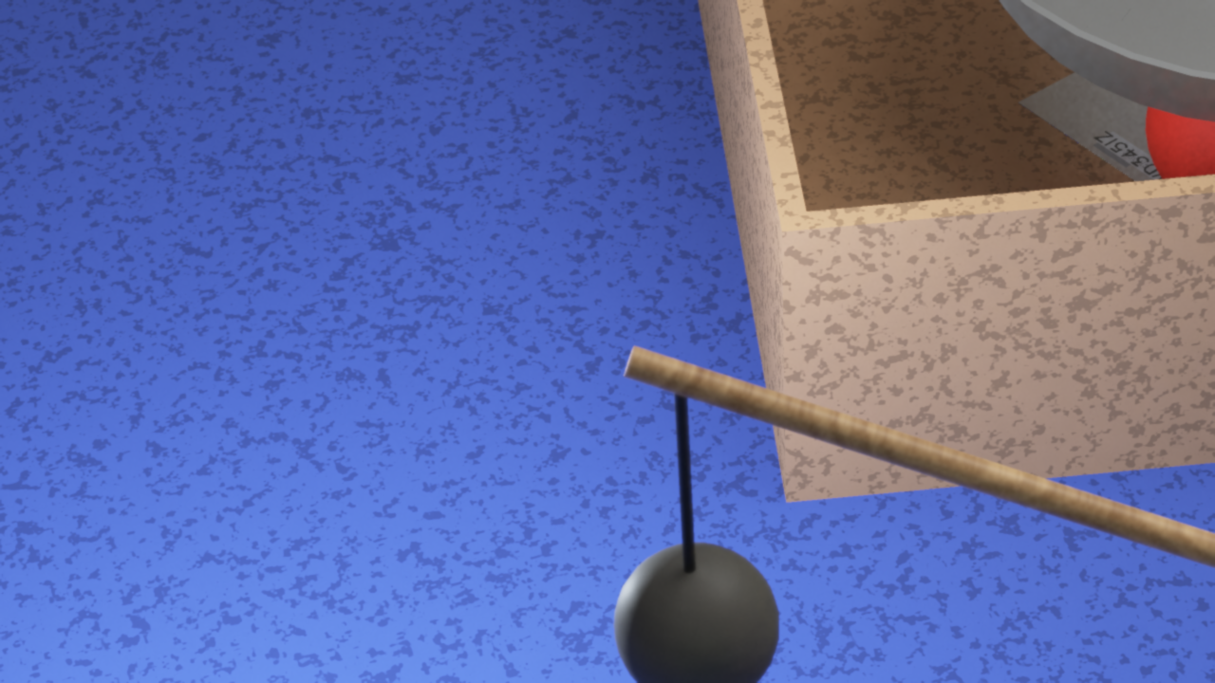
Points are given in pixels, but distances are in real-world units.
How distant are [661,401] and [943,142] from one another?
0.18 metres

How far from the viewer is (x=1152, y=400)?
0.90 m

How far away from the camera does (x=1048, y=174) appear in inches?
40.73

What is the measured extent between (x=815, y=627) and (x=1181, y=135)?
9.45 inches

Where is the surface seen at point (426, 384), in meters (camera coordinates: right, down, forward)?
(-0.065, 0.016, 0.970)

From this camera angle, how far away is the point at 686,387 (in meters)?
0.42

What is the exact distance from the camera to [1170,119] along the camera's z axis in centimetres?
97.6

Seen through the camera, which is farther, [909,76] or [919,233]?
[909,76]

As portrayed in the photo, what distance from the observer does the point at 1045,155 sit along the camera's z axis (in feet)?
3.42

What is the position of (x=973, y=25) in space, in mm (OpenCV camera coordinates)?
(151, -131, 1110)

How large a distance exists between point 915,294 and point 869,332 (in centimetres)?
2.1

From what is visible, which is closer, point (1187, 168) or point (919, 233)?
point (919, 233)

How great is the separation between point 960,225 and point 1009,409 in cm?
8.4

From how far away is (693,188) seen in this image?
1.04 metres

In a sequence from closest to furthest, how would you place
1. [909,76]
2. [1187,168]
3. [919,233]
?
1. [919,233]
2. [1187,168]
3. [909,76]

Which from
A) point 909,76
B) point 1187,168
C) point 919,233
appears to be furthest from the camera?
point 909,76

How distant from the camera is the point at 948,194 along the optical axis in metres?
1.03

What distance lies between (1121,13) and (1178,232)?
0.15 meters

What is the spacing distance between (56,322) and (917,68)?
1.172 feet

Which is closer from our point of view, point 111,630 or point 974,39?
point 111,630

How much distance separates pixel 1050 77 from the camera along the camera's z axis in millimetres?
1080

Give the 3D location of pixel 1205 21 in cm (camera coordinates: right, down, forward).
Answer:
(21.6, -11.6, 97.2)

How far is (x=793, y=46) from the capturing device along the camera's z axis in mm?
1106
